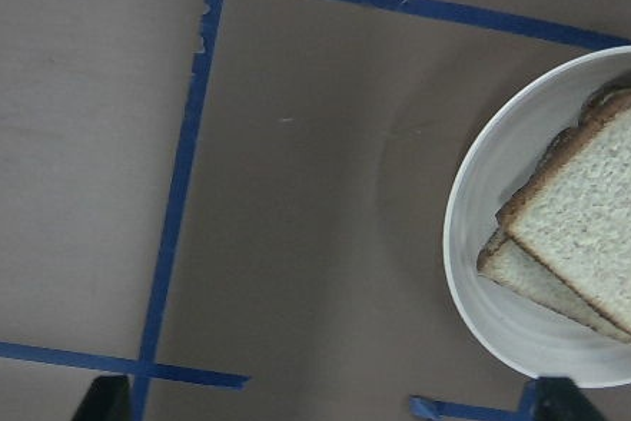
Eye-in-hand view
<question>The gripper tips — how far from the bread at [623, 212]? No need to be exact. Write numbers in words.</question>
<answer>twenty-six centimetres</answer>
